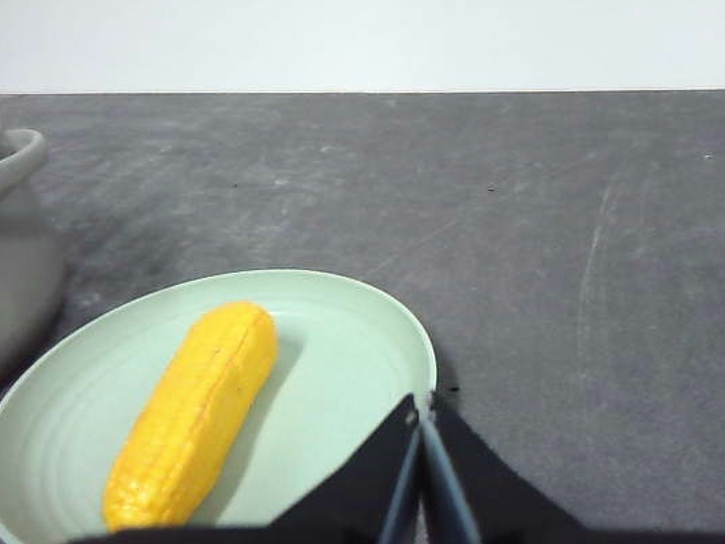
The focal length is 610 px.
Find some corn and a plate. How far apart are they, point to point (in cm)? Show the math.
Corn: at (194, 413), depth ~ 25.4 cm
Plate: at (372, 361), depth ~ 32.6 cm
Difference in the image plane ~ 6.9 cm
Depth difference = 32.6 - 25.4 = 7.2 cm
Distance = sqrt(difference in the image plane**2 + depth difference**2) = sqrt(6.9**2 + 7.2**2) = 10.0 cm
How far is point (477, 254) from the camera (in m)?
0.430
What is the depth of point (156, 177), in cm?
57.9
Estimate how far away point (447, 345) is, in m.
0.347
